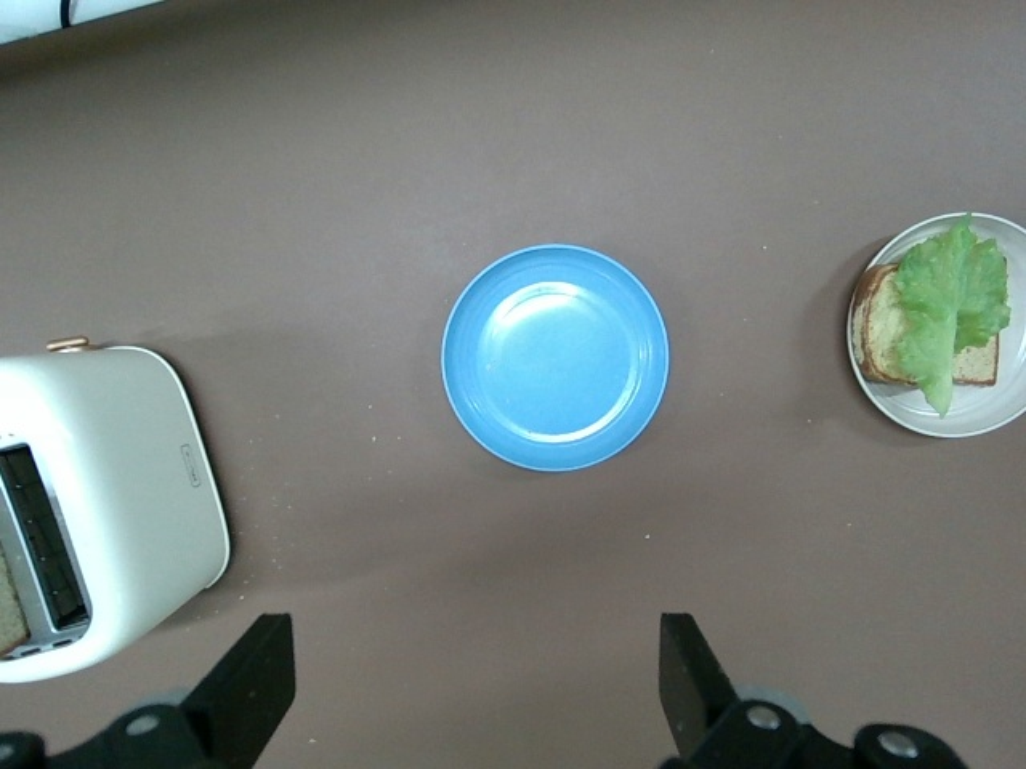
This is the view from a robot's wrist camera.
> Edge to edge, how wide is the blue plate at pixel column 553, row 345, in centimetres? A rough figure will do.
Approximately 20 centimetres
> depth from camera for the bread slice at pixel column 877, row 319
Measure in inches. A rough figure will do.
Approximately 20 inches
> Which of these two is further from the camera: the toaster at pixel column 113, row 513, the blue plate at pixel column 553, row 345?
The blue plate
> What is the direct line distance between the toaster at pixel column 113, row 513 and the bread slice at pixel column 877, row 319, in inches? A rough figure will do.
Approximately 24 inches
